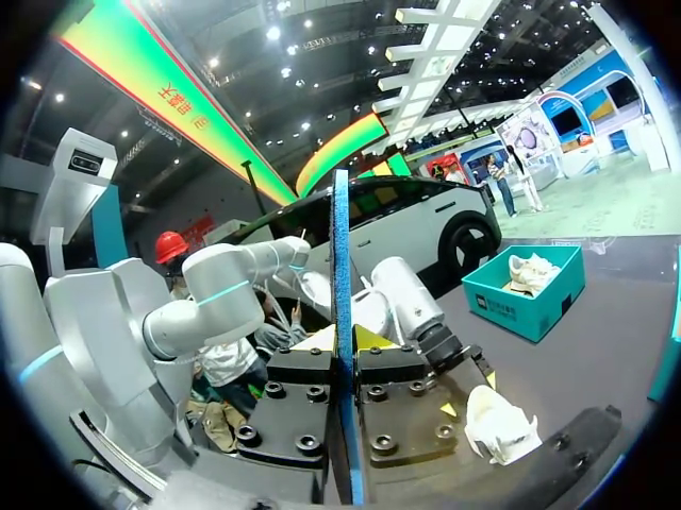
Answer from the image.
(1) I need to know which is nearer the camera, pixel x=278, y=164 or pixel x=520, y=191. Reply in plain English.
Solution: Looks like pixel x=520, y=191.
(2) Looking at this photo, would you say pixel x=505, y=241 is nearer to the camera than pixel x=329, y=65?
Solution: Yes.
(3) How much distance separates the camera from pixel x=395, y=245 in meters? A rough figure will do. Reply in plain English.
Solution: 2.7 m, roughly.
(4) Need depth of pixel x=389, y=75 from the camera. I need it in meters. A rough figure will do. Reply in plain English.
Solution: It's about 5.4 m away.
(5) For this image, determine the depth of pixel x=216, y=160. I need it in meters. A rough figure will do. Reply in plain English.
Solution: Around 5.8 m.
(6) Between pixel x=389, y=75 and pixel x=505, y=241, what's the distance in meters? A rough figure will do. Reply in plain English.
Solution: About 5.7 m.
